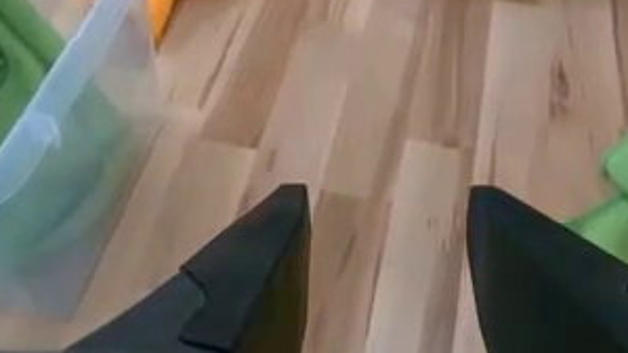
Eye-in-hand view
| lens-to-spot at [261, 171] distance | 42 cm |
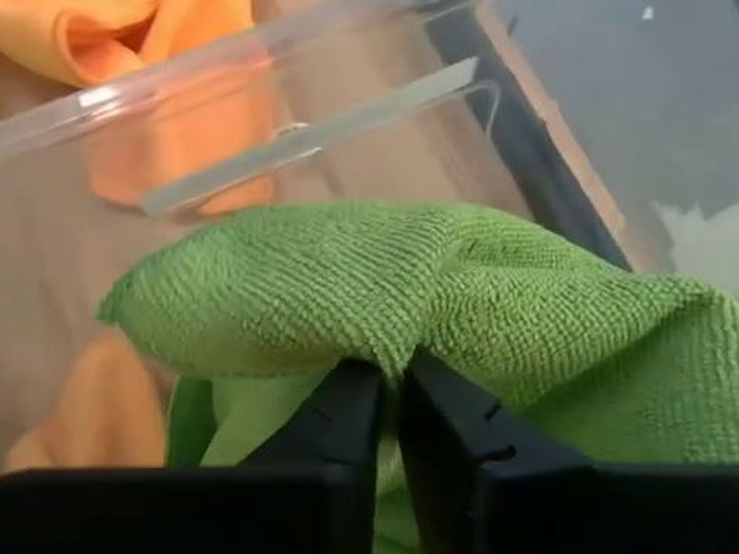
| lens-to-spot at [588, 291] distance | 11 cm |
